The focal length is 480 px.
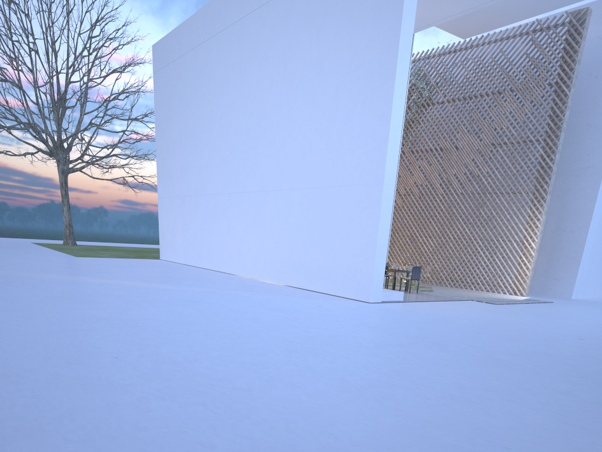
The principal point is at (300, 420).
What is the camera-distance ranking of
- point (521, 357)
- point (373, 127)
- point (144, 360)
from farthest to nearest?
point (373, 127) → point (521, 357) → point (144, 360)

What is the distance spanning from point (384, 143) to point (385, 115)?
28cm

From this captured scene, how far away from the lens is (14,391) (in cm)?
220

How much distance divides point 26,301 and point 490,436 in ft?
14.7

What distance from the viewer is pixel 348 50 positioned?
5.84m

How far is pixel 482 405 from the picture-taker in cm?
244

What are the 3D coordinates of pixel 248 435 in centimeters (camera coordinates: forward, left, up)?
(189, 21, -6)

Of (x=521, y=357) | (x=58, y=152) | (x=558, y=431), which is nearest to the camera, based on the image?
(x=558, y=431)

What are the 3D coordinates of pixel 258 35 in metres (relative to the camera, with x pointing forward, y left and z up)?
(7.25, 0.64, 5.77)

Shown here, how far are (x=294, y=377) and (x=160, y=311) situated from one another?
2374 millimetres

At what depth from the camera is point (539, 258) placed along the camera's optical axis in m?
9.23

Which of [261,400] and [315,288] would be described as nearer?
[261,400]

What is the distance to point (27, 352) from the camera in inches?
112

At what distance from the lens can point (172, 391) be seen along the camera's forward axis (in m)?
2.34

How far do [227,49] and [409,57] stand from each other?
4.15 m

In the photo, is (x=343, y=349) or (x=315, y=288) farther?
(x=315, y=288)

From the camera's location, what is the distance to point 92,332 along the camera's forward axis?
350cm

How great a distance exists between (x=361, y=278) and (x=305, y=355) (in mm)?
3403

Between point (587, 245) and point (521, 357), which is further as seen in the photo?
point (587, 245)

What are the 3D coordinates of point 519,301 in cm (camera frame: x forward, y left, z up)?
(772, -349, 191)

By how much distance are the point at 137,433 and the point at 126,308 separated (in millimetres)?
3173

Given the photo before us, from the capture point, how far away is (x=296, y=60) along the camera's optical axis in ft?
21.8

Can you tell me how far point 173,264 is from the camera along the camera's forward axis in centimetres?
1061
